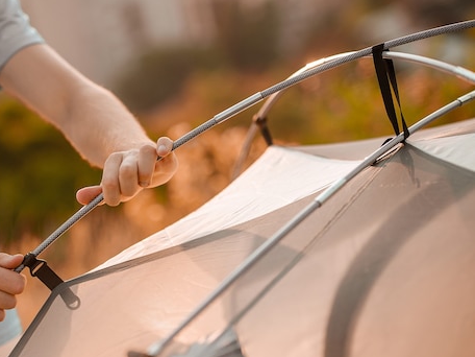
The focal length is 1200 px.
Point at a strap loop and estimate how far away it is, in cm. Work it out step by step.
Position in the image: (386, 88)
Endpoints: (376, 45), (405, 139)
Span in pixels = sqrt((405 - 376)^2 + (139 - 45)^2) = 98 px
Physical span ≈ 10.0 cm
Depth = focal length * physical span / span in pixels = 1200 * 10.0 / 98 = 122.4 cm
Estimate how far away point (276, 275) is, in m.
1.14
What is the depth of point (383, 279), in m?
1.13
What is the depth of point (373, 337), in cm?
111.4
